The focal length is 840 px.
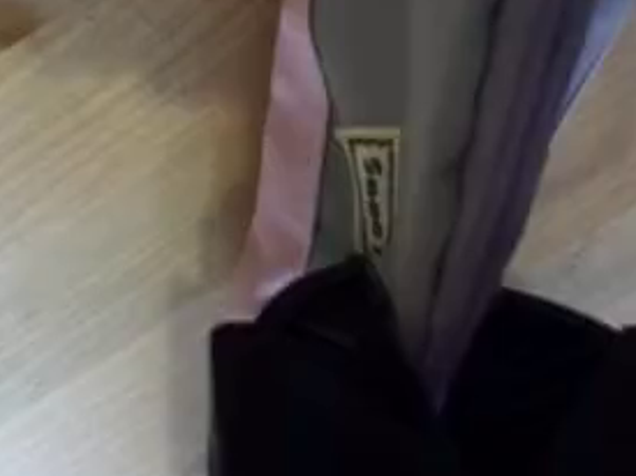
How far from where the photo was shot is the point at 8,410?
0.809ft

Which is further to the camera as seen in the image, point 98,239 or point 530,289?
point 530,289

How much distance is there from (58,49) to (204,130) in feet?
0.157

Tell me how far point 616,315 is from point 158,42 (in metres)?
0.163

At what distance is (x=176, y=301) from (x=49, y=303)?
1.51 inches

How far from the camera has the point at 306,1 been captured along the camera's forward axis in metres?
0.232

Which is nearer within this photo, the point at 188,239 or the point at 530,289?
the point at 188,239

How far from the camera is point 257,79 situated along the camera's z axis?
24.5 cm

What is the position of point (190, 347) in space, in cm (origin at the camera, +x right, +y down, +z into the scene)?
(-3.9, 3.4, 25.4)

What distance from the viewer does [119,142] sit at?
0.241 meters

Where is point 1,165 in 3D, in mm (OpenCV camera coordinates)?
(-92, -21, 235)

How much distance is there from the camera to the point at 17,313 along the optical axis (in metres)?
0.243

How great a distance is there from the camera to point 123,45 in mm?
237

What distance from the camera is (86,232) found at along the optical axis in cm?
24.3

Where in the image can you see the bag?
(452,33)

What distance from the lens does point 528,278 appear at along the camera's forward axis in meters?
0.271
